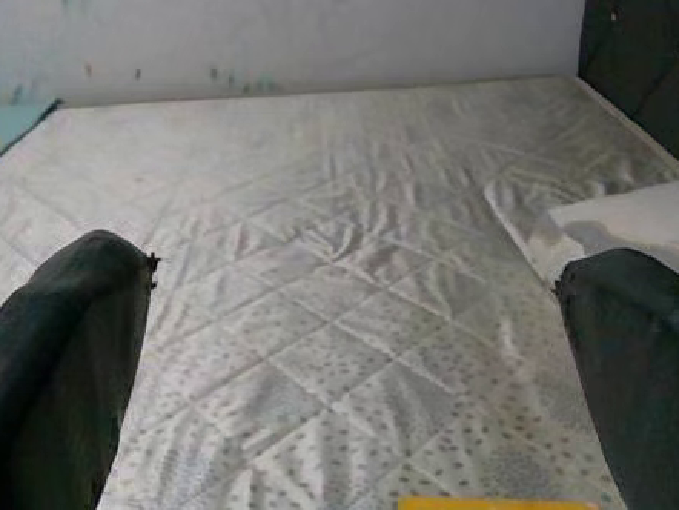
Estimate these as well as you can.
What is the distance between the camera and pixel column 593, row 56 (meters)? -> Roughly 1.351 m.
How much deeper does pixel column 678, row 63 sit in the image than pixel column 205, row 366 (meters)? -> Roughly 0.354 m.
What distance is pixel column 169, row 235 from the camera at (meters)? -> Roughly 0.937 m.
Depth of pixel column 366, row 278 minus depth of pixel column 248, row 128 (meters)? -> Roughly -0.487 m.
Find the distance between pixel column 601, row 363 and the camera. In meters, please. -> Roughly 0.096 m.
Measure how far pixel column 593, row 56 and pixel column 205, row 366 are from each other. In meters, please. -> Roughly 1.096 m.
